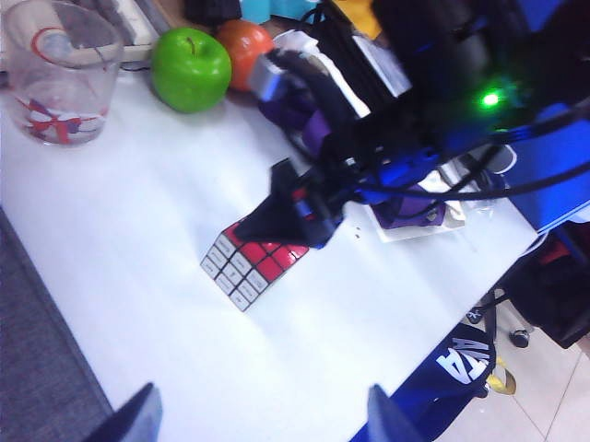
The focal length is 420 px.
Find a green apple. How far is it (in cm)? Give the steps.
Location: (191, 63)
Opposite edges: (191, 29), (191, 111)
Span in pixels = 111 - 29 = 82 px
Real span: about 8.0 cm
Distance from the camera = focal length * real span / span in pixels = 420 * 8.0 / 82 = 41.0 cm
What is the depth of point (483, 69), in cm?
23.0
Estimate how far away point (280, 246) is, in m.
0.335
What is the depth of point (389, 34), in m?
0.242
